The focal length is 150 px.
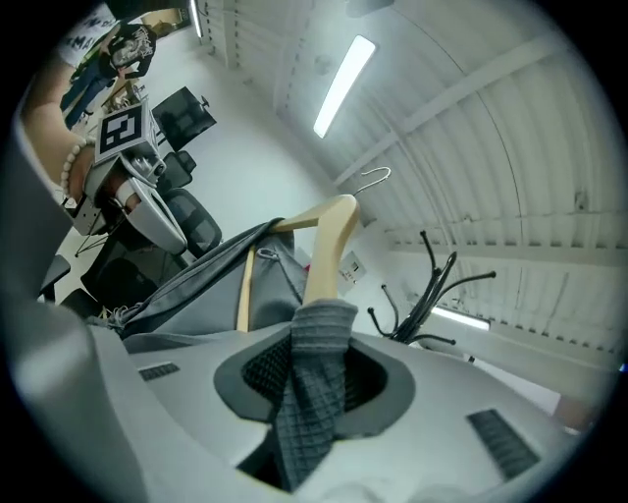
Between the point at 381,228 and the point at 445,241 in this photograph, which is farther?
the point at 381,228

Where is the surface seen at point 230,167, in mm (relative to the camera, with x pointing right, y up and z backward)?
(-1229, 1204, -1846)

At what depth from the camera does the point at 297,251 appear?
1651 millimetres

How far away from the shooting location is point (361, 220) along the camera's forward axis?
2.52 meters

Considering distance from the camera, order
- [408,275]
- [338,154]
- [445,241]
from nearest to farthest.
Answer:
[445,241] → [338,154] → [408,275]

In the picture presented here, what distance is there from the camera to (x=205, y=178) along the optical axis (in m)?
1.74

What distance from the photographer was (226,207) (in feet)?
6.16

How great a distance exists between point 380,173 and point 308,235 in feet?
4.32

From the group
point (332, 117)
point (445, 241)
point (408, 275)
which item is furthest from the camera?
point (408, 275)

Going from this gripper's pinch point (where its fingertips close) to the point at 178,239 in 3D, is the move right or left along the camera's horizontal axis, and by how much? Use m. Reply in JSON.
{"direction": "left", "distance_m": 0.152}

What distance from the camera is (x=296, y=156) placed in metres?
2.15

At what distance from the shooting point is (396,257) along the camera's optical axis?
2602mm

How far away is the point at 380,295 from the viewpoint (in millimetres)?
2529

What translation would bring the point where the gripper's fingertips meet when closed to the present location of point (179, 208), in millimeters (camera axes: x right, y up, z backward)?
(-548, 221, -368)

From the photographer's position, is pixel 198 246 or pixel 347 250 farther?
pixel 347 250

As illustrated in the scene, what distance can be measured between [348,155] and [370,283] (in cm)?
203.9

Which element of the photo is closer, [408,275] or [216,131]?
[216,131]

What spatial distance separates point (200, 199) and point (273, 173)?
113.3cm

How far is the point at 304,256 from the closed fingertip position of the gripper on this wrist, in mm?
1574

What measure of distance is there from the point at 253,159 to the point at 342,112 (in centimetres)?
140.5

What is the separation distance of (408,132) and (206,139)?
2655 millimetres

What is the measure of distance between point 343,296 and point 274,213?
1637 millimetres

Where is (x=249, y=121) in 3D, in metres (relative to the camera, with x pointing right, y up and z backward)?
(-1.050, 2.100, -1.866)

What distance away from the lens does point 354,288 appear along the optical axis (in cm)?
229.4

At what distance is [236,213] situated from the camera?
6.326 ft

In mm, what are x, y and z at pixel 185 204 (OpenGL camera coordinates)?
(-532, 186, -490)

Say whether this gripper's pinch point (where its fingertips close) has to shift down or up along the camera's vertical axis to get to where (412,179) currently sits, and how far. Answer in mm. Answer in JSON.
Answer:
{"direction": "up", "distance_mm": 851}
